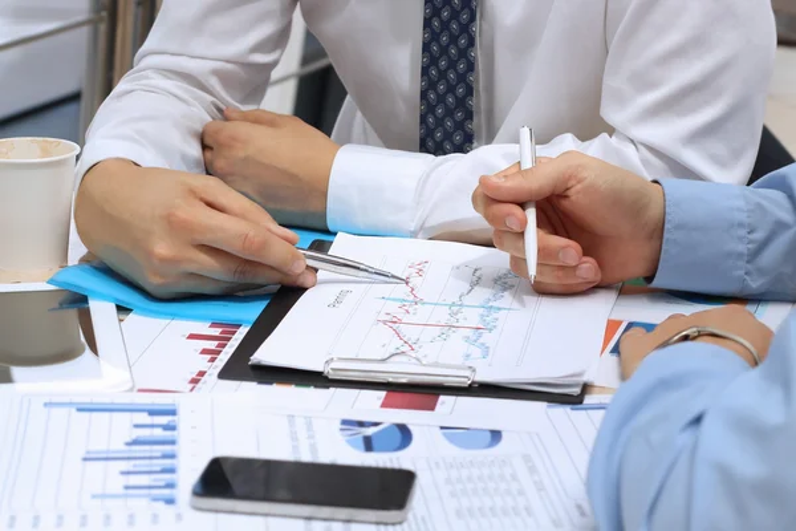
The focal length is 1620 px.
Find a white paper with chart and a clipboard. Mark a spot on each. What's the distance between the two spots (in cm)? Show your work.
White paper with chart: pixel (443, 316), depth ≈ 111.8 cm
Clipboard: pixel (365, 368), depth ≈ 102.7 cm
Difference in the image plane ≈ 6.0 cm
Depth difference = 111.8 − 102.7 = 9.1 cm
Distance = √(difference in the image plane² + depth difference²) = √(6.0² + 9.1²) = 10.9 cm
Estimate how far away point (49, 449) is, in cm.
93.7
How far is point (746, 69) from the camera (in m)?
1.269
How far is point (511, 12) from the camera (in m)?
1.406
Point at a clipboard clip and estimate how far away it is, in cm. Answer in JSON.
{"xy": [399, 371], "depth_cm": 102.6}
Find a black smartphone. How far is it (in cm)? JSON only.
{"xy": [305, 489], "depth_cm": 89.6}
